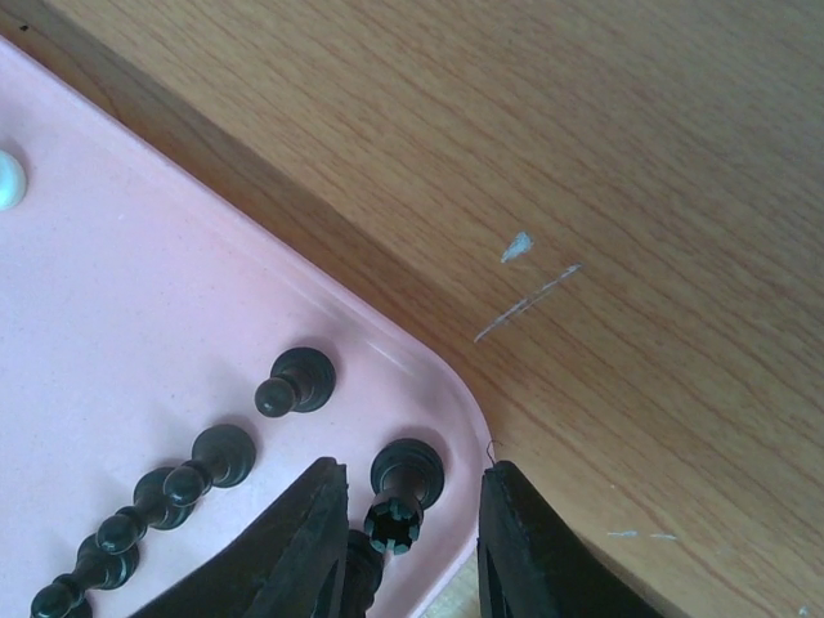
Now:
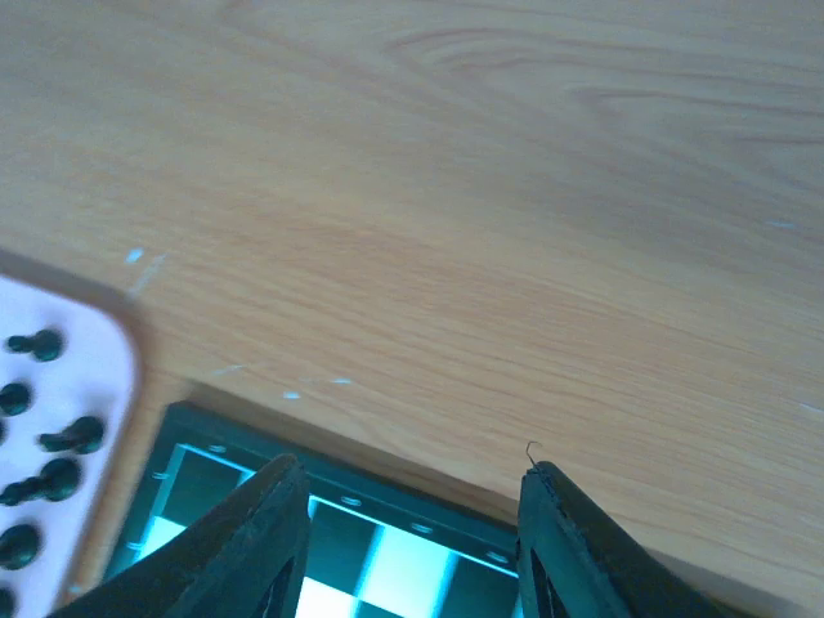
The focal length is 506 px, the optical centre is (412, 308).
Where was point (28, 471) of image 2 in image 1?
hidden
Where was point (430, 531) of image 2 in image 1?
out of view
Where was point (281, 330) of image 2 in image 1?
[789, 501]
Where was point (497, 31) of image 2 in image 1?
out of view
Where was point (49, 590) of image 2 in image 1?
out of view
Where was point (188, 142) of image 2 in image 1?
[720, 22]
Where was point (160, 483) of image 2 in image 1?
out of view
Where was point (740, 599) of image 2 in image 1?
out of view
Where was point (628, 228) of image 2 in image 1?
out of view
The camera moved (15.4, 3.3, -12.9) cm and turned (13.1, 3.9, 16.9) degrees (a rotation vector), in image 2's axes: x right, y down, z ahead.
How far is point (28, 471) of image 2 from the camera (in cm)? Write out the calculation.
Match in image 1: hidden, so can't triangulate
Depth ≈ 23.8 cm
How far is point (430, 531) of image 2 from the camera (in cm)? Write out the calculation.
Match in image 1: out of view, so can't triangulate
Depth ≈ 21.0 cm
